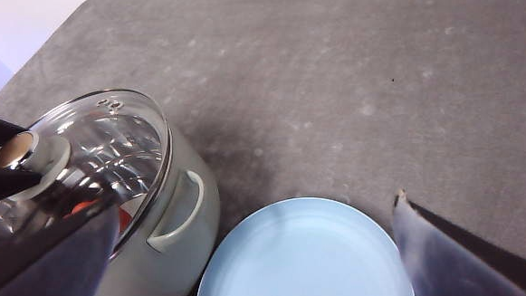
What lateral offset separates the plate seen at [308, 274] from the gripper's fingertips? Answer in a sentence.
The side offset from the fingertips to the plate seen at [308, 274] works out to 5.1 cm to the right.

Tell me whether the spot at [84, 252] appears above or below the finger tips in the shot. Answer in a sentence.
In the shot, the spot at [84, 252] is below the finger tips.

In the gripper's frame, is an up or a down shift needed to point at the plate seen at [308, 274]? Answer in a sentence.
In the end effector's frame, the vertical direction toward the plate seen at [308, 274] is down.

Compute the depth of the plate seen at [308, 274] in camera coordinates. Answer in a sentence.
The plate seen at [308, 274] is at a depth of 40.0 cm.

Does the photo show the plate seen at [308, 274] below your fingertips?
Yes.

